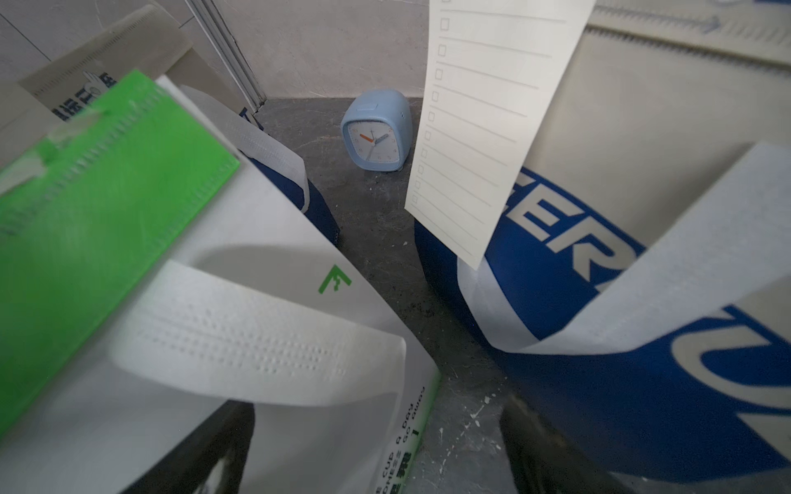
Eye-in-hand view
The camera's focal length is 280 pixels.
Operator: In this wrist-cam shot, should you move up or down to point straight at the blue clock seen at (376, 133)?
Robot: Up.
Operator: How far do I shift left or right to line up with the blue clock seen at (376, 133)? No need to be exact.
Robot: 1 centimetre to the left.
Operator: Compute the distance along the gripper's forward axis from the finger tips to the blue clock seen at (376, 133). No need to be exact.
Robot: 34 centimetres.
